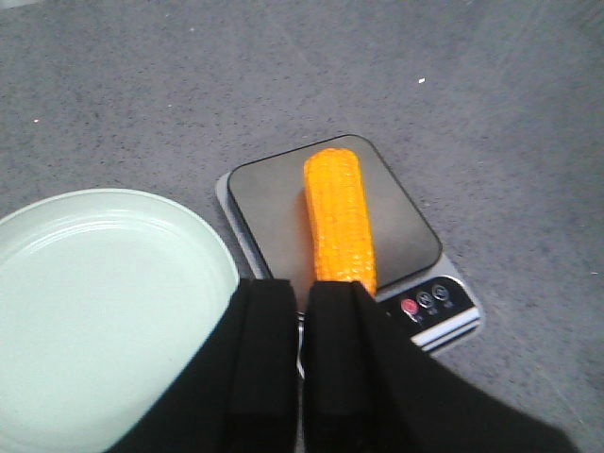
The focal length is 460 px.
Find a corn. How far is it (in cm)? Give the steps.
Pixel: (344, 257)
Opposite edges: (311, 226), (368, 219)
Apparent span = sqrt((368 - 311)**2 + (226 - 219)**2) = 57 px
Real span ~ 4.1 cm
Depth = focal length * real span / apparent span = 460 * 4.1 / 57 = 33.1 cm
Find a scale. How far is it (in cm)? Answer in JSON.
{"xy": [425, 293], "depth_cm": 35.4}
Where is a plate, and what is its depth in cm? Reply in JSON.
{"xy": [118, 282], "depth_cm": 33.9}
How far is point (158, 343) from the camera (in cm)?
31.8
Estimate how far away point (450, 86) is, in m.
0.527
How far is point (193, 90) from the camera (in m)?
0.472
